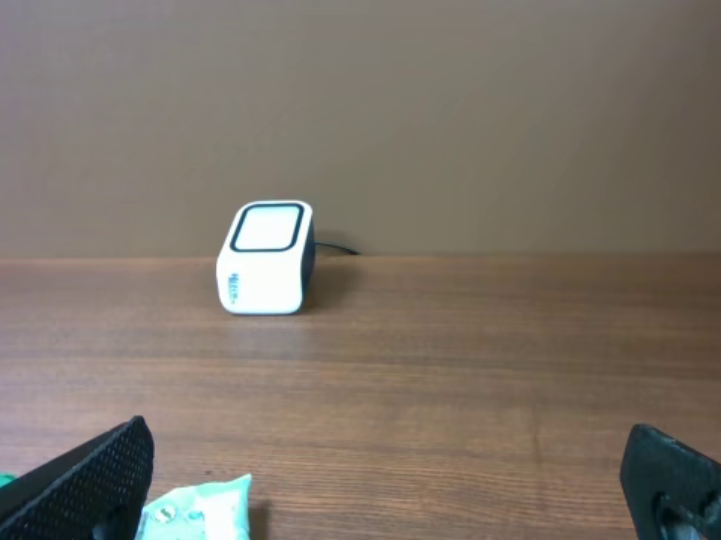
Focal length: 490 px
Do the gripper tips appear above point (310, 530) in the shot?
Yes.
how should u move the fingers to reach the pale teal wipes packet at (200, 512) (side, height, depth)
Shift 10.5 cm left, 16.4 cm down and 11.6 cm forward.
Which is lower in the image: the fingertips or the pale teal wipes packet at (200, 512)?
In the image, the pale teal wipes packet at (200, 512) appears lower than the fingertips.
